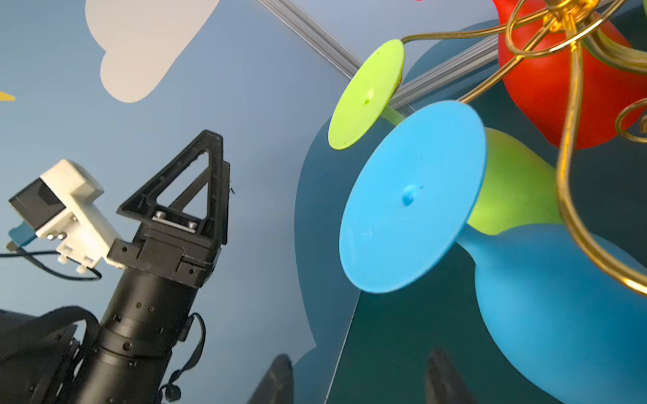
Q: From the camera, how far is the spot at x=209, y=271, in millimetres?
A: 267 mm.
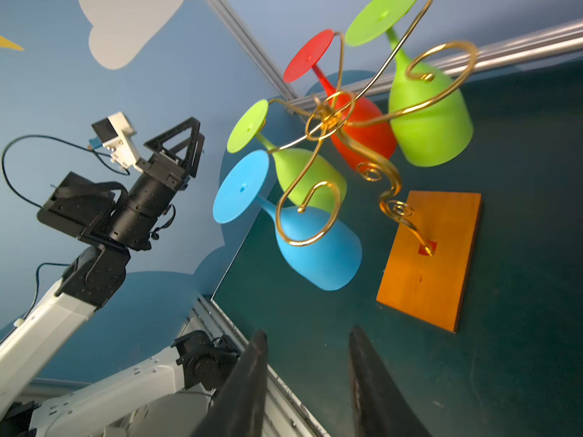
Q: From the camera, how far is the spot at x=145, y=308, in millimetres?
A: 759 mm.
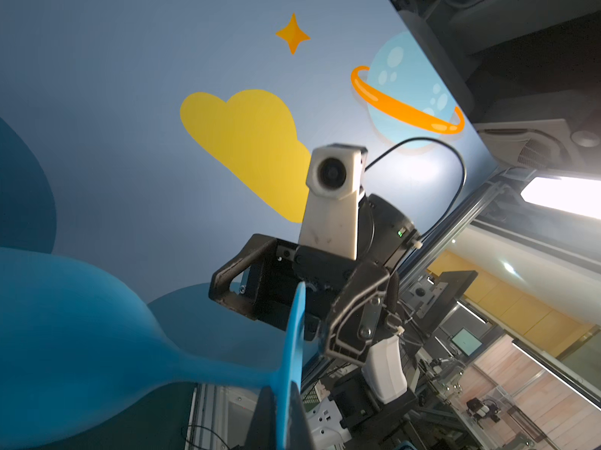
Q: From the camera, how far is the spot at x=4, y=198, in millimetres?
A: 461 mm.
